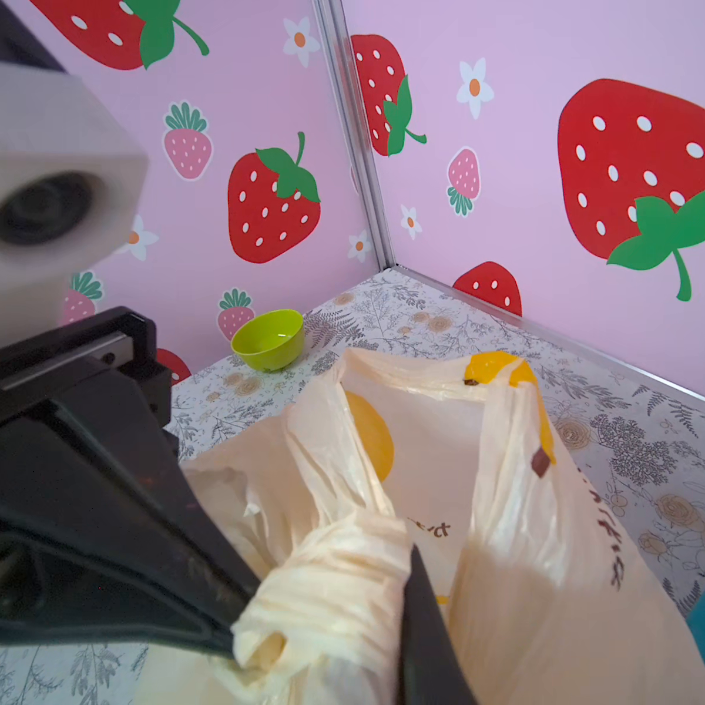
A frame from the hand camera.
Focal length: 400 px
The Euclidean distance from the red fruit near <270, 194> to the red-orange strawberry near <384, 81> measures 26 centimetres.
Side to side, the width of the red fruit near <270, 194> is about 16 centimetres.
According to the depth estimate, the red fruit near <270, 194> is 69 centimetres from the camera.
